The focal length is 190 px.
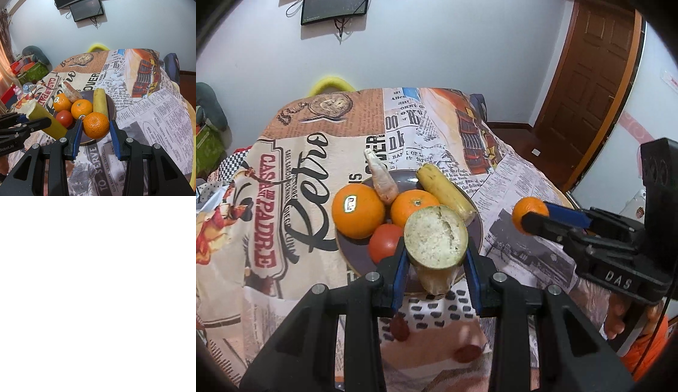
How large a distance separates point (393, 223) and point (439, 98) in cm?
42.3

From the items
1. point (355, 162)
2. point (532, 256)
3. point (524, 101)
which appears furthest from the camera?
point (524, 101)

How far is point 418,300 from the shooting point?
182 millimetres

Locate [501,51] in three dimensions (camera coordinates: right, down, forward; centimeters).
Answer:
(53.6, -121.7, 115.4)

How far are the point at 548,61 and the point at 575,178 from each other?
1401 mm

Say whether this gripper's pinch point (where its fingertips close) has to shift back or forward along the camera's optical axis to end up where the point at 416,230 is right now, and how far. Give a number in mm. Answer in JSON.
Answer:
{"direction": "back", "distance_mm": 27}

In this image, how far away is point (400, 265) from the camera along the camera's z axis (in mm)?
90

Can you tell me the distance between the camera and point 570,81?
127.7 centimetres

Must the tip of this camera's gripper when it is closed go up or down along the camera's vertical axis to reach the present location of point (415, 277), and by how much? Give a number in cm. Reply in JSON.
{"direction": "down", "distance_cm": 5.9}

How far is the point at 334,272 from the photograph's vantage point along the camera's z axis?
0.183m

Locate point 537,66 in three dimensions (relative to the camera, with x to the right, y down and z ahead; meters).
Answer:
(1.038, -1.331, 1.377)

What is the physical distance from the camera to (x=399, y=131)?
39.1 centimetres

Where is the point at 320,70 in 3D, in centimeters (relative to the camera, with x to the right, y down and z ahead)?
(-73.1, -77.6, 79.2)

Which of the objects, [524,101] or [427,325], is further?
[524,101]

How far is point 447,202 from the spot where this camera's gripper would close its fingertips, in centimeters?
11.2

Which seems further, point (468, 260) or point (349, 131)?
point (349, 131)

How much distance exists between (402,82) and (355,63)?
1.234 feet

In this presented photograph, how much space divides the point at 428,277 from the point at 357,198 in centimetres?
12.4

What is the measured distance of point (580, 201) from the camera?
3.504 ft

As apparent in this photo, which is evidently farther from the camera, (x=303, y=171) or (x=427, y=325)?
(x=303, y=171)

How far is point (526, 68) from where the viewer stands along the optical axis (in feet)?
4.483

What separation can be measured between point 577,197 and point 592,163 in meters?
0.288

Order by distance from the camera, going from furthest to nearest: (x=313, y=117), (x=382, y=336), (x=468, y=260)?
1. (x=313, y=117)
2. (x=382, y=336)
3. (x=468, y=260)

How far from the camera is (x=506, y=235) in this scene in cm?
26.6

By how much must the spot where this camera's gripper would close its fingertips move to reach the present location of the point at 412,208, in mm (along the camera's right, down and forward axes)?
(-28, -18, 80)

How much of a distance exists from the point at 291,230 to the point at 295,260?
4.8 cm

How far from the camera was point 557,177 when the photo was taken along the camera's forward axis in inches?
58.37
